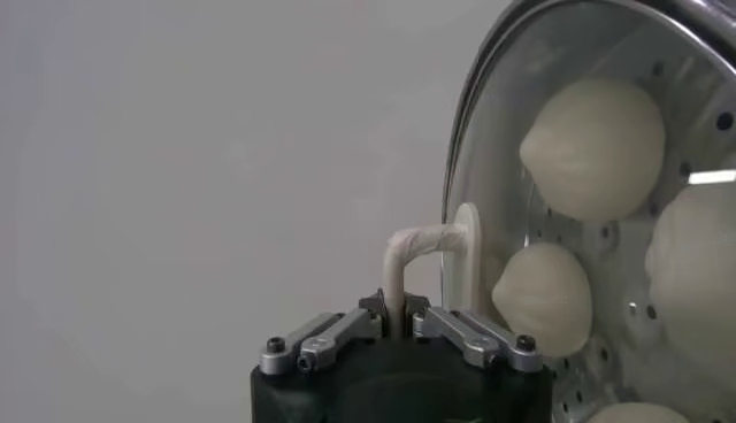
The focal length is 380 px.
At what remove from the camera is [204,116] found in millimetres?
441

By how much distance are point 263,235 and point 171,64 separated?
224 mm

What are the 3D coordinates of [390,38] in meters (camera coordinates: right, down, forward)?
(0.025, -0.214, 0.462)

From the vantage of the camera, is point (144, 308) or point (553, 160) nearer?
point (553, 160)

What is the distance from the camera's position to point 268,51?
449mm

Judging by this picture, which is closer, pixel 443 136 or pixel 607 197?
pixel 607 197

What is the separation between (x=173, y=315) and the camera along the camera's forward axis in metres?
0.438

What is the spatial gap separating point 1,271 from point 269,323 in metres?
0.296

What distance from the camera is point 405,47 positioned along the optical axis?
0.464 m

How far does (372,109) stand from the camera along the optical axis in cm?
46.1

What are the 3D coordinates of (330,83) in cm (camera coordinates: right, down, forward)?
(-4.7, -15.6, 45.6)

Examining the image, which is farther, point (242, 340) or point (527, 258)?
point (242, 340)

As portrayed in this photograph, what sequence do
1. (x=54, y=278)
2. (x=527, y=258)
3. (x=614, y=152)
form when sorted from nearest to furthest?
(x=614, y=152)
(x=527, y=258)
(x=54, y=278)

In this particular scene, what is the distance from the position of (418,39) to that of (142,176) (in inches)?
14.39

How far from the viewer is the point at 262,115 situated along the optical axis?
1.472 feet

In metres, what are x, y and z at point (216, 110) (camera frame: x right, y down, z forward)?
(-0.180, -0.120, 0.443)

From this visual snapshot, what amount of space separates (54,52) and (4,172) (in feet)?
0.473

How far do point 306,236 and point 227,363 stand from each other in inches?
7.01

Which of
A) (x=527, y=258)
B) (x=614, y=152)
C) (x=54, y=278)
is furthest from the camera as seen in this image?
(x=54, y=278)

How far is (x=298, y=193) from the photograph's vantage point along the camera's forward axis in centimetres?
45.4

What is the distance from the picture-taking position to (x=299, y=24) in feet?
1.483

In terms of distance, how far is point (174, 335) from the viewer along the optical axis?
1.438 feet

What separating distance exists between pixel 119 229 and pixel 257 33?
0.278 m
